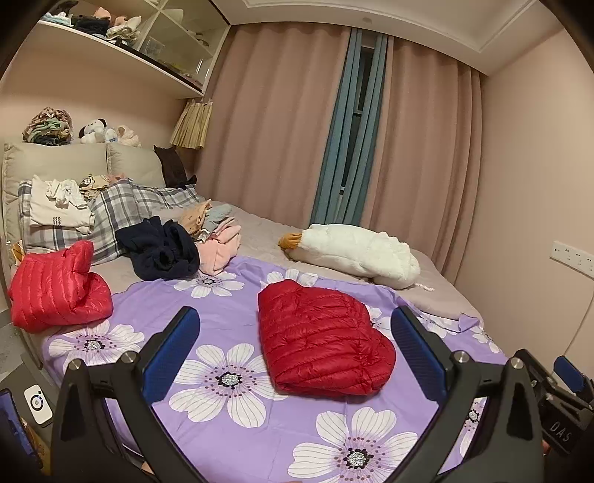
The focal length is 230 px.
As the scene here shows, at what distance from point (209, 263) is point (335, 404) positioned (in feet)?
2.220

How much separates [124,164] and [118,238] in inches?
23.46

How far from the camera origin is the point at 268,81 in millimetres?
1499

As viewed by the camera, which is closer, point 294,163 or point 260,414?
point 260,414

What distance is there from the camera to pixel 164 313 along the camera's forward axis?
0.557 m

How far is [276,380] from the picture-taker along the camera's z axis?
0.391 meters

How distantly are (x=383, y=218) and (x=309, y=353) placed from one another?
136.3cm

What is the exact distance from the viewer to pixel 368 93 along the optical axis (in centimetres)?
141.2

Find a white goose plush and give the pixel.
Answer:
(356, 255)

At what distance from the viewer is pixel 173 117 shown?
5.051ft

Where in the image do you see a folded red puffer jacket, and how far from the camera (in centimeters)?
[323,338], 46.4 centimeters

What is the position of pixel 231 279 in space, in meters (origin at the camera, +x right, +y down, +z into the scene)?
(-0.255, 0.128, 0.850)

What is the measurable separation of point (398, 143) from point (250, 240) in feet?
4.140

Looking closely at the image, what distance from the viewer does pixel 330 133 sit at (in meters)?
1.538

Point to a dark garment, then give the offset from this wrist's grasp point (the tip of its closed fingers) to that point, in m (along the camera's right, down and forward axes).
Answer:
(159, 249), offset (-0.508, -0.020, 0.610)

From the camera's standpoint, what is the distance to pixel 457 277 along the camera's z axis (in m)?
1.583

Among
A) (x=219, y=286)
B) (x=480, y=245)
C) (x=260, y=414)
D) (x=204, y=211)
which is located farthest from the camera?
(x=480, y=245)

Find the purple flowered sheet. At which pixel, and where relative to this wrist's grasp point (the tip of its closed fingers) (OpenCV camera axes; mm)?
[230, 308], offset (-202, 154, 521)

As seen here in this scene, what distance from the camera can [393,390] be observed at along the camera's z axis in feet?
1.358

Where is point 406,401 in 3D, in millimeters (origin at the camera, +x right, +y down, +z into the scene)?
(236, 340, 377)
